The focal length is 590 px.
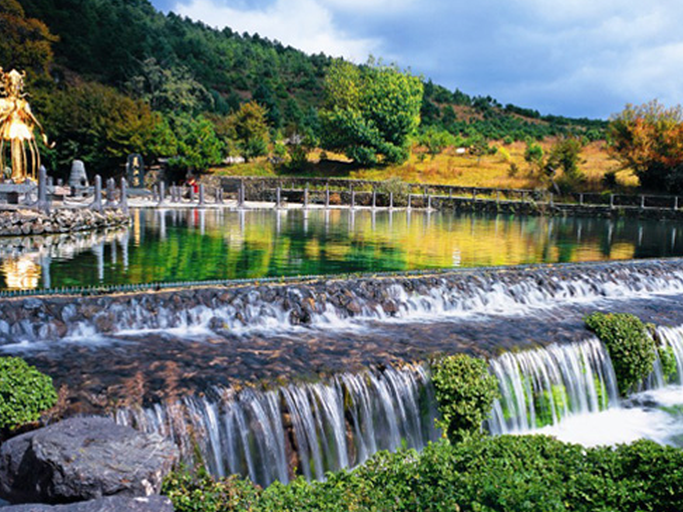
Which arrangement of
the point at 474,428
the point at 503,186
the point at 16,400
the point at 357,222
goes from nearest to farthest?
the point at 16,400 < the point at 474,428 < the point at 357,222 < the point at 503,186

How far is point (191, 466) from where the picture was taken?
6.50 m

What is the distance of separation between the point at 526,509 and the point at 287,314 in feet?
23.4

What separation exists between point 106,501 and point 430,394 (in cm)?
520

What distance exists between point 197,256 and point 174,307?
21.1 feet

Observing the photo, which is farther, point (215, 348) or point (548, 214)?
point (548, 214)

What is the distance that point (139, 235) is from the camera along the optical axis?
22.4 m

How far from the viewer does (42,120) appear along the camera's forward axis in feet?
179

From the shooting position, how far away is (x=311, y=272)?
15.1 m

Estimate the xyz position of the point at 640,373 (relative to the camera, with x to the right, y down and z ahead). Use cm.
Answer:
(541, 212, 1050)

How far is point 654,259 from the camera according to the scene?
61.3 ft

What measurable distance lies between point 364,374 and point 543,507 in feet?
12.9

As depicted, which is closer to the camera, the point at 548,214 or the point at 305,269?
the point at 305,269

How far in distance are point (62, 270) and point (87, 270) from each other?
1.90ft

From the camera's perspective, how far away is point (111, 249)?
18337 mm

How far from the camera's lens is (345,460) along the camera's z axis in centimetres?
746

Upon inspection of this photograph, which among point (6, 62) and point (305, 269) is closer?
point (305, 269)

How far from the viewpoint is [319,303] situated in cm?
1177

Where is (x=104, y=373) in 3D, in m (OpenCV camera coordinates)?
(-3.22, 1.60, 8.08)

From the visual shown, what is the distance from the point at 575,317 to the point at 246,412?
314 inches

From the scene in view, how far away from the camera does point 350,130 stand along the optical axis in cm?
5877

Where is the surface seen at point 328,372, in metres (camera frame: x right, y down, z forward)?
(-0.19, 1.65, 8.39)

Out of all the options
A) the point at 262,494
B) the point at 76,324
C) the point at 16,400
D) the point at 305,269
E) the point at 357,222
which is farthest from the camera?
the point at 357,222
